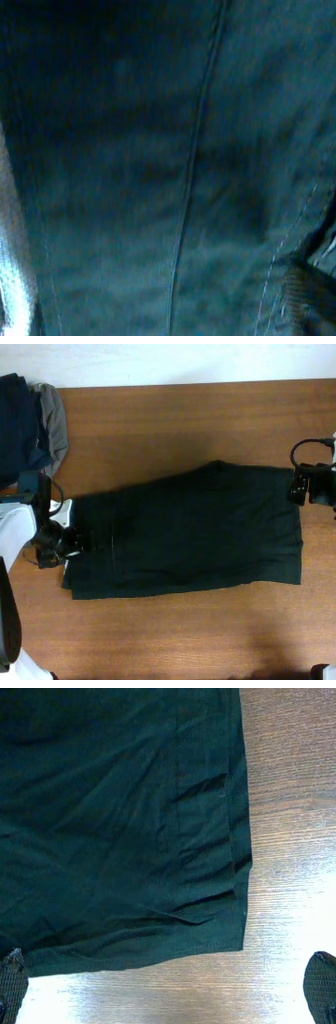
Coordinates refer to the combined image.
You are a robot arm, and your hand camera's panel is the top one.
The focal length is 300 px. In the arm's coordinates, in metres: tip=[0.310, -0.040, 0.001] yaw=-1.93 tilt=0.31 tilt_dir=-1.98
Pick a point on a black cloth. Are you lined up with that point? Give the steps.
Black cloth: pixel (157, 140)
Spot straight below the gripper: (142, 269)
Gap right in the picture ≈ 0.005 m
Gap up in the picture ≈ 0.043 m
Picture right, in the arm's axes = (cos(yaw), sin(yaw)) = (cos(-1.93), sin(-1.93)) = (-0.352, -0.936)
Picture up, in the arm's axes = (-sin(yaw), cos(yaw)) = (0.936, -0.352)
Move = gap right × picture right + gap up × picture up = 0.005 × (-0.352, -0.936) + 0.043 × (0.936, -0.352) = (0.038, -0.020) m
Target = tip + move = (0.310, -0.040) + (0.038, -0.020) = (0.348, -0.060) m
Length of the move = √(0.038² + (-0.020)²) = 0.043 m
Lined up (within 0.02 m)? 0.043 ≥ 0.02, so no
